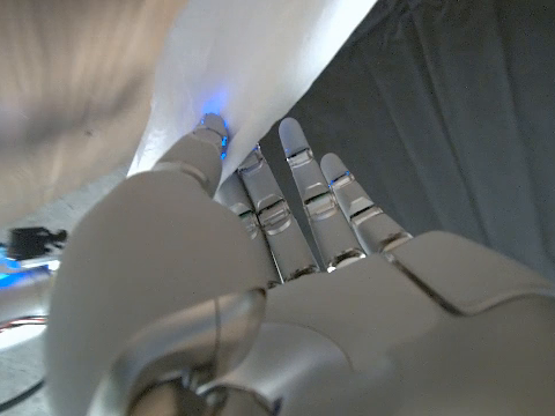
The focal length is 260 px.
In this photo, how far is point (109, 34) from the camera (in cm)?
20.3

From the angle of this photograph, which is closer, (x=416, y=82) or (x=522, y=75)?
(x=522, y=75)

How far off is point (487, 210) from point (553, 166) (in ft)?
0.412

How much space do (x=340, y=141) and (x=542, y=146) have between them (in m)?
0.377

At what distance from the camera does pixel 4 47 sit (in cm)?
15.8

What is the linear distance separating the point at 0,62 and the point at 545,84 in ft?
2.209

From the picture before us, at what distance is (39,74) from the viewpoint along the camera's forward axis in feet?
0.648

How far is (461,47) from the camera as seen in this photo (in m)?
0.466

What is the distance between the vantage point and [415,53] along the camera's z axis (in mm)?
506

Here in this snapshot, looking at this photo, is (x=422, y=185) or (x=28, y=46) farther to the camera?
(x=422, y=185)

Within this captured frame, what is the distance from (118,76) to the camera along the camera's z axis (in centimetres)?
27.1

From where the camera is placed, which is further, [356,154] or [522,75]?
[356,154]

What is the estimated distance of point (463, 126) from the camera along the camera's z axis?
52.0cm

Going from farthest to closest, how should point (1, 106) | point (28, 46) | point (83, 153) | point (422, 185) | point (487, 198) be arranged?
point (422, 185) → point (487, 198) → point (83, 153) → point (1, 106) → point (28, 46)

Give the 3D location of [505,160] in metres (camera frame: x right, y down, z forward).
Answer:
(0.435, -0.084, 0.508)

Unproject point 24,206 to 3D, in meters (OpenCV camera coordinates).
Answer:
(-0.506, -0.003, 0.499)

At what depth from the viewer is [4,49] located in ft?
0.521

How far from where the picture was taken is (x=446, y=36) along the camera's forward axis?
0.470 metres

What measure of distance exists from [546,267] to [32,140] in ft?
2.977

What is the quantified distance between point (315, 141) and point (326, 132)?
4.7 centimetres

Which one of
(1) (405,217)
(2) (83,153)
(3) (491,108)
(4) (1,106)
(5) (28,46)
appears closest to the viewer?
(5) (28,46)

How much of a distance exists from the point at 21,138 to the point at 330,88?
576 millimetres

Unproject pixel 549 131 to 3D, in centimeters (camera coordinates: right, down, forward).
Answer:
(46.1, -11.9, 45.5)
